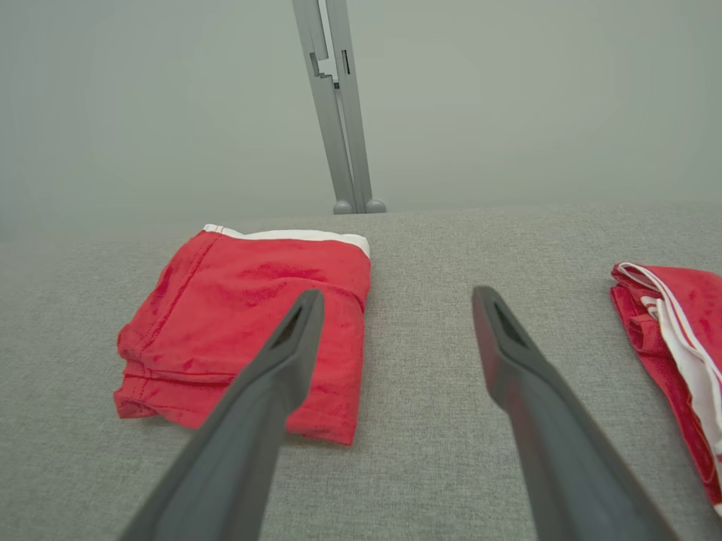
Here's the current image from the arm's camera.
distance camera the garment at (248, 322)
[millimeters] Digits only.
248
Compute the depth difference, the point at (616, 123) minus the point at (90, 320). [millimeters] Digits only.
241
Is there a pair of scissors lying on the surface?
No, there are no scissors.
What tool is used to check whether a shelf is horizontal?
A spirit level
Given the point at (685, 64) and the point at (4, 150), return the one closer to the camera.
point at (685, 64)
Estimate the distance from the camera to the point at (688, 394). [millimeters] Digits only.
193
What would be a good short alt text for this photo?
Gripper over a grey surface with folded red cloth
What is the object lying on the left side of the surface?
It is a folded piece of red fabric with a white edge.
